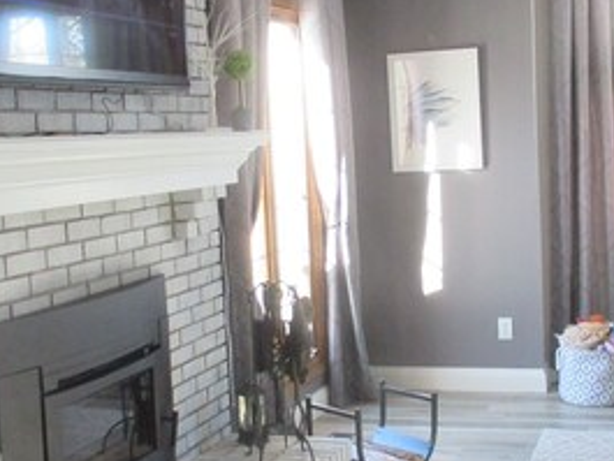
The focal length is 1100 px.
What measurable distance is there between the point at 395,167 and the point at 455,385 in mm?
1196

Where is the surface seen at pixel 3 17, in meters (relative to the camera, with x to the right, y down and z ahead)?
(-0.74, -0.52, 2.73)

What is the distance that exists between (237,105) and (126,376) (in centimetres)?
129

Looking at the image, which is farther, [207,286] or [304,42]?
[304,42]

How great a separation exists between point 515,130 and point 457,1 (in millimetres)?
723

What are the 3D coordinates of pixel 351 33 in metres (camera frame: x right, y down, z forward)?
(0.23, -1.03, 5.78)

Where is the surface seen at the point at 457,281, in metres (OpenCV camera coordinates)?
(0.79, 0.27, 5.74)

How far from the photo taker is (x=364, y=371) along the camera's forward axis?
5.51 meters

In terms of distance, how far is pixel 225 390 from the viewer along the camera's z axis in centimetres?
413

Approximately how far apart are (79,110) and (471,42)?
2.83 metres

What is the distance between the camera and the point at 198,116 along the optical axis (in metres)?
3.95

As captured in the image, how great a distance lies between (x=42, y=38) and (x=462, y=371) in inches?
138

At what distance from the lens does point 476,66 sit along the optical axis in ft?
18.2

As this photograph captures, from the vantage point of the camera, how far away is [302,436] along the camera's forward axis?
155 inches

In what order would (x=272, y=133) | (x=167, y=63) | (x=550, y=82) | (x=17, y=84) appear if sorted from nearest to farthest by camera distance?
1. (x=17, y=84)
2. (x=167, y=63)
3. (x=272, y=133)
4. (x=550, y=82)

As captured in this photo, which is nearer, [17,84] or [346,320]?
[17,84]

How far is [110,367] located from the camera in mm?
3255

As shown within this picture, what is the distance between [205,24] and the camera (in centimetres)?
403

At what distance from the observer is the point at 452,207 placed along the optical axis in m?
5.70

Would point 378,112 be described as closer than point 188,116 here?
No

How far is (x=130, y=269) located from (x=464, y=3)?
2.79 meters

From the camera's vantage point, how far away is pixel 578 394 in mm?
5348

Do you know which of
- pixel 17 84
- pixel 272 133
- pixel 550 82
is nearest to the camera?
pixel 17 84
